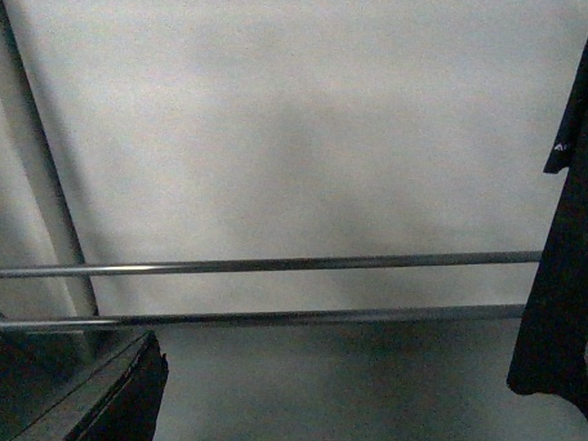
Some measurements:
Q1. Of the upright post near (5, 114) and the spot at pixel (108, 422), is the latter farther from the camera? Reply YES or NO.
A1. NO

